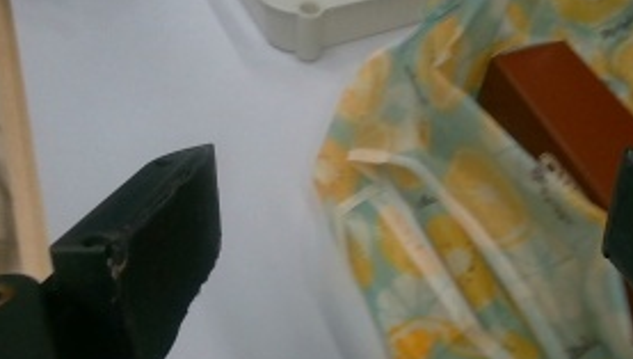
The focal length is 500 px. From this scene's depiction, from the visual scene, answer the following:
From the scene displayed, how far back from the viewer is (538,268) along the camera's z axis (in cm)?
20.8

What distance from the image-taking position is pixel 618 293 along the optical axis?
0.155m

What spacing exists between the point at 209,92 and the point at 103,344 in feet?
0.820

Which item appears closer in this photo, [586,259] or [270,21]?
[586,259]

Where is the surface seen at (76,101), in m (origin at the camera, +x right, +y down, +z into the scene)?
(-0.137, -0.045, 0.297)

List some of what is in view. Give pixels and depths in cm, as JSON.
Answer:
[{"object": "bag", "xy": [451, 209], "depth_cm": 23.1}, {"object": "box", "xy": [567, 113], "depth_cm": 23.1}]

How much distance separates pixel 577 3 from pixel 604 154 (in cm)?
12.7

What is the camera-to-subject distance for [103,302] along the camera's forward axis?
6.8 cm

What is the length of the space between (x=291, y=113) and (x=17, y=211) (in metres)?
0.147

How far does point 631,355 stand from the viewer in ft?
0.503

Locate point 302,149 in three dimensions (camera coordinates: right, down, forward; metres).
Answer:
(-0.007, -0.017, 0.282)

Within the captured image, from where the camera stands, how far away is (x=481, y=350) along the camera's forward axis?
201 millimetres

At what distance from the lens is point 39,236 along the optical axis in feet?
0.807

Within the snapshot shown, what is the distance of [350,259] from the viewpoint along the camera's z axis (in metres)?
0.235

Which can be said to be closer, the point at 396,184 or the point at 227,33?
the point at 396,184

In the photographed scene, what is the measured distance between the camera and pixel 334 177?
25.8 cm

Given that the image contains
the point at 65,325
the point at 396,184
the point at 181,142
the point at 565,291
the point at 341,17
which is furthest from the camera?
the point at 341,17

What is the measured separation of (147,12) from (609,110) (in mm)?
298
